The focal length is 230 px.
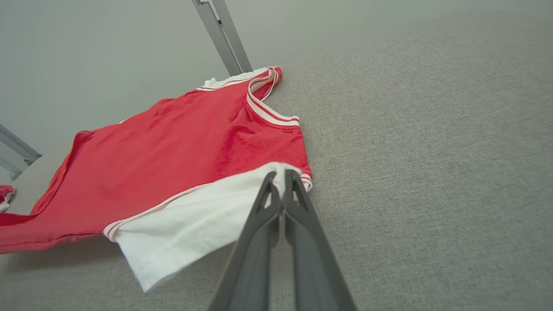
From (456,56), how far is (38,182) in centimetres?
69.6

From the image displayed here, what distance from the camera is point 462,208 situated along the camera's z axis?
0.522ft

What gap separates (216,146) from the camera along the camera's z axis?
0.263m

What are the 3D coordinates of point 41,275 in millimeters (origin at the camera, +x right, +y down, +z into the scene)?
(-266, 136, 244)

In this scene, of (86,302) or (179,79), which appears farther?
(179,79)

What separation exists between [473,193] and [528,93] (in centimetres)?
13.2

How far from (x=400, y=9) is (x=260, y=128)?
60.5 cm

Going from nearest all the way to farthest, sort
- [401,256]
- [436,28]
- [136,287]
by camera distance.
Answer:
[401,256]
[136,287]
[436,28]

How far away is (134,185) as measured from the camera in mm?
281

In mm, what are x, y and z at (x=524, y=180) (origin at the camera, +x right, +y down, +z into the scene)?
(174, 17, 158)

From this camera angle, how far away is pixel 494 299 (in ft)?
0.410

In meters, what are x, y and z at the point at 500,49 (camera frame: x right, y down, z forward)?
(0.261, -0.123, 0.264)

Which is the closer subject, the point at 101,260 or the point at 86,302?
the point at 86,302

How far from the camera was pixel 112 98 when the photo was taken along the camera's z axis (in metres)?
0.804

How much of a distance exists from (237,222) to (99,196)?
276 millimetres

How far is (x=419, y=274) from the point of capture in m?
0.145

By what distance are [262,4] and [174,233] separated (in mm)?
653

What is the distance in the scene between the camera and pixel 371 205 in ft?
0.595

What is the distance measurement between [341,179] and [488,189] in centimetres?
10.2

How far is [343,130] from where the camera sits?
0.243 m

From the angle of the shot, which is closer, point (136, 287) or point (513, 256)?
point (513, 256)

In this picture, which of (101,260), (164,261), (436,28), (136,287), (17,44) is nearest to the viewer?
(164,261)

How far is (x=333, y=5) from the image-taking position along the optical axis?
613 mm
